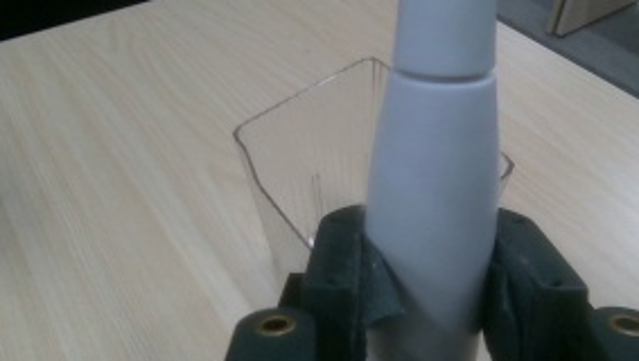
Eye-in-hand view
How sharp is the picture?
The picture is somewhat soft and grainy, with little fine detail.
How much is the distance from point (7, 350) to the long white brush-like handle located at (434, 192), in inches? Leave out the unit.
12.0
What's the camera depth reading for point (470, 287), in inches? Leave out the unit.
3.4
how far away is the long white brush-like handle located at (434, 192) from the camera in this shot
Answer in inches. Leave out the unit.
3.1
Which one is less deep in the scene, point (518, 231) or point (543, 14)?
point (518, 231)
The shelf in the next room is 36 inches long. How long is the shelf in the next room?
36 inches
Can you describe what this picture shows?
A dark gripper holds a smooth, pale grey handle-like object upright in front of a clear, angular container on a light wood-grain table.
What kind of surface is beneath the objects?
They are above a light tabletop with a wood-grain pattern.
